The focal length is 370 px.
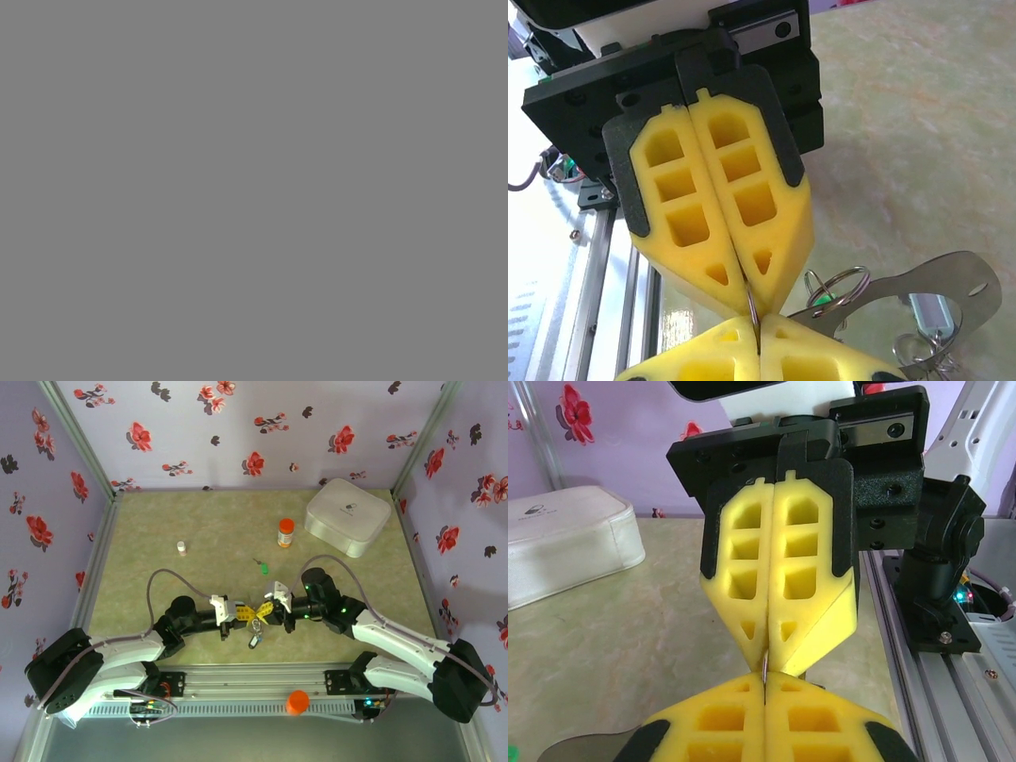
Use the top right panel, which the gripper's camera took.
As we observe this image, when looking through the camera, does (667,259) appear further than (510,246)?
No

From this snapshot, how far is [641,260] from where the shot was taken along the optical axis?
316 mm

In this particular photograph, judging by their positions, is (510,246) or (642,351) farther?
(510,246)

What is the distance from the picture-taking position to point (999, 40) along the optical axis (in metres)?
0.452

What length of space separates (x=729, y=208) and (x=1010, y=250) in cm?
26.5

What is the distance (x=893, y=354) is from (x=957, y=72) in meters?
0.333

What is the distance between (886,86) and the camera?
1.391ft

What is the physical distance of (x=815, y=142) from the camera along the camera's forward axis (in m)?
0.166

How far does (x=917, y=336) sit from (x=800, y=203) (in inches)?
7.78

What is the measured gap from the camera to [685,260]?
93mm

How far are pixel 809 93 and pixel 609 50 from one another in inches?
3.02

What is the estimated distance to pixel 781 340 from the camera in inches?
3.02

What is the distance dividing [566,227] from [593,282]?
0.250 feet

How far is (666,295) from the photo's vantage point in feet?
0.949

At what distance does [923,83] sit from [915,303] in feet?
0.891

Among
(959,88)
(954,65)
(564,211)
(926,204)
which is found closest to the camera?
(926,204)

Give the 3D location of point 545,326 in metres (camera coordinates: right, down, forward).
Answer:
(-0.174, 0.109, 0.287)

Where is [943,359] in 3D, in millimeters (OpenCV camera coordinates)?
(115, 107, 232)

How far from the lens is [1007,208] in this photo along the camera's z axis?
0.974 ft

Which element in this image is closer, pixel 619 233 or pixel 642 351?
pixel 642 351

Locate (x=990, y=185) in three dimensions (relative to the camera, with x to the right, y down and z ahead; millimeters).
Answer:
(193, -4, 314)

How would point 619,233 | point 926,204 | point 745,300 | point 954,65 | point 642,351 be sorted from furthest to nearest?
point 954,65
point 619,233
point 926,204
point 642,351
point 745,300

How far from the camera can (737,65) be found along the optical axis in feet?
0.373
